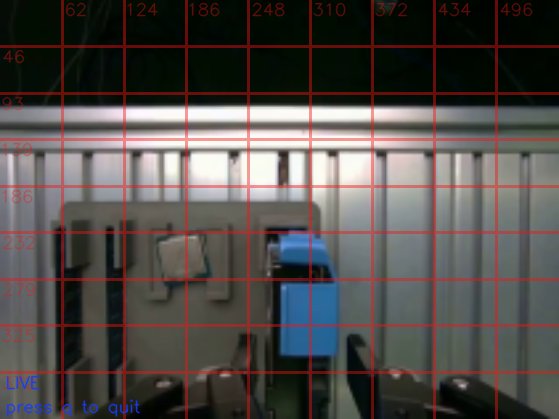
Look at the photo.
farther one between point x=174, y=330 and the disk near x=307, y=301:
point x=174, y=330
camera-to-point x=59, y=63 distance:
993 mm
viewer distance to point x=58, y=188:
280 mm
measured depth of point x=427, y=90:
1006 mm
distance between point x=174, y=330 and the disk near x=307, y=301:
191 mm
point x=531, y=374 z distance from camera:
283 mm
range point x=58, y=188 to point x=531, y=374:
420 mm
